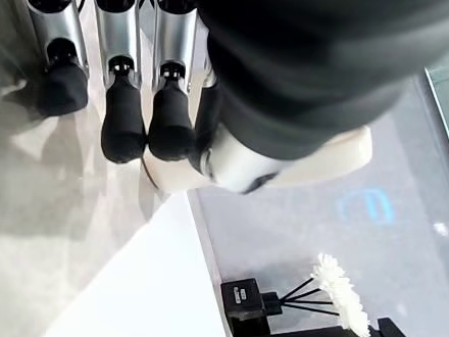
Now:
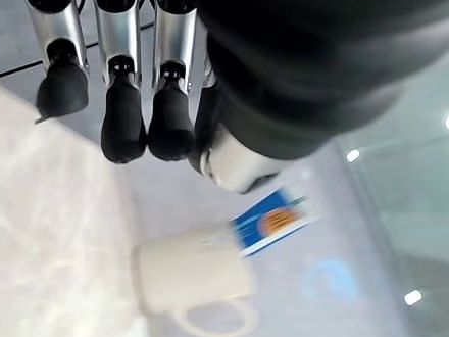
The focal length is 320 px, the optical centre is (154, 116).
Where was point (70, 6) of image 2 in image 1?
on the gripper
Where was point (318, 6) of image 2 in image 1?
on the gripper
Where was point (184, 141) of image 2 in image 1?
on the gripper
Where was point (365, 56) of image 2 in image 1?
on the gripper
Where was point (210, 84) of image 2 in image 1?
on the gripper
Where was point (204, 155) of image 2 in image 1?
on the gripper
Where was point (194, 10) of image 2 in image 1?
on the gripper
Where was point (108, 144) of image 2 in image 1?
on the gripper
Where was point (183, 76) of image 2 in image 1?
on the gripper
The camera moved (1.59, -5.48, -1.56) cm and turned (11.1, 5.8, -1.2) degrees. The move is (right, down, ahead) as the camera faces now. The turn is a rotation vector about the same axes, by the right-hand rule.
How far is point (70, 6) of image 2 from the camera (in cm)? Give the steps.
Same point in image 1: it moves with the camera, so can't triangulate
Estimated depth: about 12.5 cm
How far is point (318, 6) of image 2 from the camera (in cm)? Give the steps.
Same point in image 1: it moves with the camera, so can't triangulate
Estimated depth: about 5.0 cm
